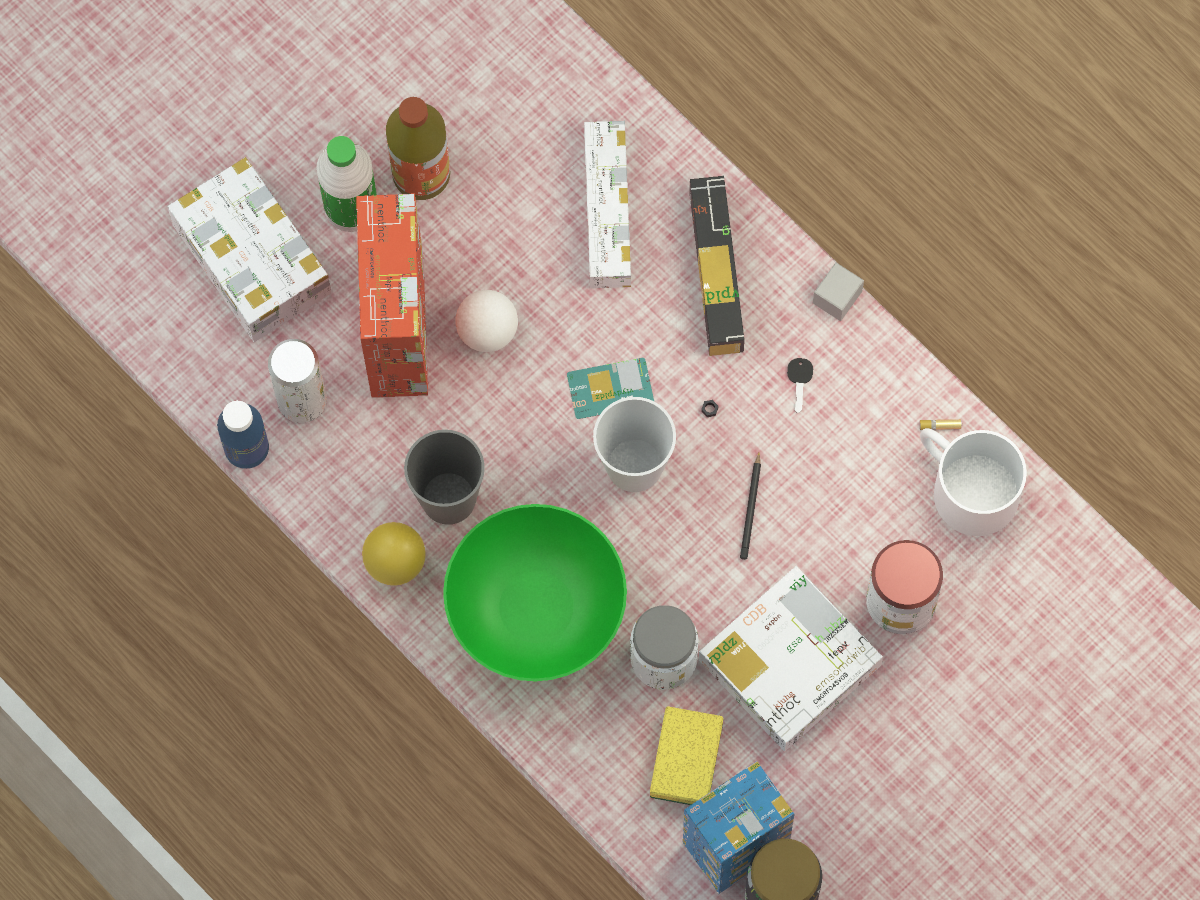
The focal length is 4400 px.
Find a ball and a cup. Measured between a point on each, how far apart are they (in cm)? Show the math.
Ball: pixel (393, 553), depth ~ 459.0 cm
Cup: pixel (634, 442), depth ~ 468.8 cm
Offset in the image plane ~ 27.7 cm
Depth offset = 468.8 - 459.0 = 9.8 cm
Total distance = sqrt(offset in the image plane**2 + depth offset**2) = sqrt(27.7**2 + 9.8**2) = 29.4 cm
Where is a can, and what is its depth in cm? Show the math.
Location: (904, 586)
Edge pixels: (869, 580), (938, 593)
Apparent size = sqrt((938 - 869)**2 + (593 - 580)**2) = 70 px
True size ~ 7.2 cm
Distance from the camera = focal length * true size / apparent size = 4400 * 7.2 / 70 = 452.6 cm
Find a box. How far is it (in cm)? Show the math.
Location: (392, 295)
Edge pixels: (359, 296), (424, 294)
Apparent size = sqrt((424 - 359)**2 + (296 - 294)**2) = 65 px
True size ~ 6.7 cm
Distance from the camera = focal length * true size / apparent size = 4400 * 6.7 / 65 = 453.5 cm
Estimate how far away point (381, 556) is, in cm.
459.2
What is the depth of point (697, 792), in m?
4.555
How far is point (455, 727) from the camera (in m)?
5.385
